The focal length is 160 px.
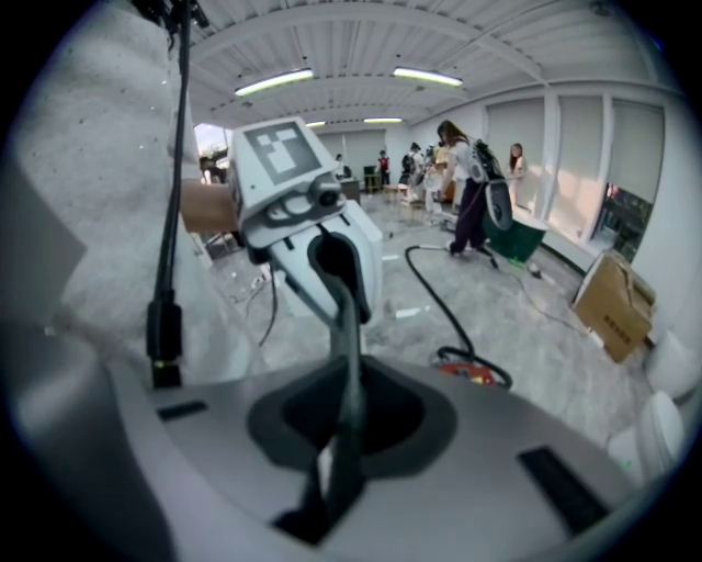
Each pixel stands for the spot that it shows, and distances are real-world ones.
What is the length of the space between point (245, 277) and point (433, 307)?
2153 mm

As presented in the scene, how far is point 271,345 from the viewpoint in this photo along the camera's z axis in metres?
1.076

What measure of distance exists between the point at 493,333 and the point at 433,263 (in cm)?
96.5

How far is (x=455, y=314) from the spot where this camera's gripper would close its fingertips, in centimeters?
132.2

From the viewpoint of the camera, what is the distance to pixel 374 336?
109.0cm

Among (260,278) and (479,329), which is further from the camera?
(260,278)

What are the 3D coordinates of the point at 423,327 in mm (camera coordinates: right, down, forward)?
(489, 369, 1099)

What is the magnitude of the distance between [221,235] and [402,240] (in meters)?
3.439

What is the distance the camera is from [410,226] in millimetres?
2729

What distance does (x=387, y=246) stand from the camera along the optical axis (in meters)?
2.174

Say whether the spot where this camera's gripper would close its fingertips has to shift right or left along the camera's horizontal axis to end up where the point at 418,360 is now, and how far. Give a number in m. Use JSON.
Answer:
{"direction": "right", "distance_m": 0.392}

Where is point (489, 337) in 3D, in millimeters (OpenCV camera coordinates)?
(940, 432, 928)

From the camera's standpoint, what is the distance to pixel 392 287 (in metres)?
1.492

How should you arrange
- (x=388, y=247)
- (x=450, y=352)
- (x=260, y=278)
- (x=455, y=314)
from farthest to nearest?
(x=388, y=247), (x=260, y=278), (x=455, y=314), (x=450, y=352)

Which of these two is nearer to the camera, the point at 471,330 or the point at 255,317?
the point at 471,330

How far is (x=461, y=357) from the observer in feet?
2.837

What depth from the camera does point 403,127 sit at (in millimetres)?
4490

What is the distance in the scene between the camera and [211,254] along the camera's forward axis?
100.61 inches

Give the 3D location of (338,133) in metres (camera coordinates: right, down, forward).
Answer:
(-0.567, -4.751, 4.479)

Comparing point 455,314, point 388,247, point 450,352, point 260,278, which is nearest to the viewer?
point 450,352

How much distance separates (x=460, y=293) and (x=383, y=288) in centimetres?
69.6

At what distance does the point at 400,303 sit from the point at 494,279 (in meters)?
1.080

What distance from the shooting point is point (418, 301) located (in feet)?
4.312

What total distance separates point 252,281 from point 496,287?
262.8 centimetres

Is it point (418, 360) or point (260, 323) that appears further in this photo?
point (260, 323)

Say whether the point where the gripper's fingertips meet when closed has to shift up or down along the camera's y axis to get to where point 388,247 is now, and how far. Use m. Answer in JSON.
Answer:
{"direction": "up", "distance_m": 0.432}

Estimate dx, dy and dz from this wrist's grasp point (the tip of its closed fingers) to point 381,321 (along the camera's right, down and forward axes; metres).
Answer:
(0.198, 0.282, 1.084)
